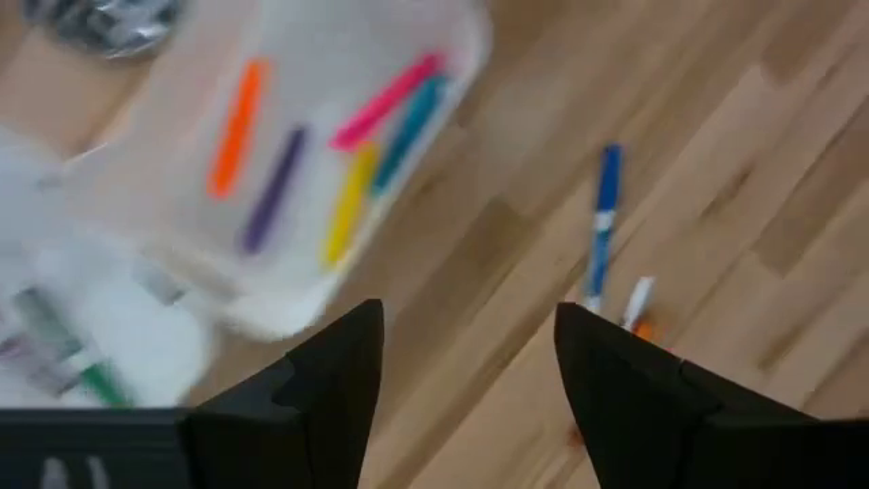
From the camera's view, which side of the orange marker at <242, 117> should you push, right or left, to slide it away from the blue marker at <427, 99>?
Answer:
right
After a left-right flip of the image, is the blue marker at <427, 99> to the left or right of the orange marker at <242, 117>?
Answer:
left
